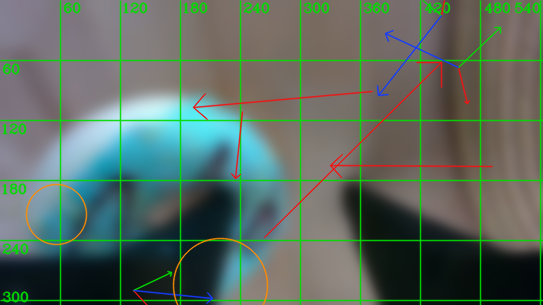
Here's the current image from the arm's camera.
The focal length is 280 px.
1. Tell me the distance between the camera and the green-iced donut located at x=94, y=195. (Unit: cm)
7.9
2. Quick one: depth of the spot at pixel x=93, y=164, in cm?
7.7
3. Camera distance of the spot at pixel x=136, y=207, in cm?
8.3
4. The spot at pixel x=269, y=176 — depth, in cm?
9.1
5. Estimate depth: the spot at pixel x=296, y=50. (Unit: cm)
8.5
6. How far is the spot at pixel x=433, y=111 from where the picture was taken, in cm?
8.6
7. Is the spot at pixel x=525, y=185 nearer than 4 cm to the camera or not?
nope
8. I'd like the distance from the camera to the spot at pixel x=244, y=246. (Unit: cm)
10.1
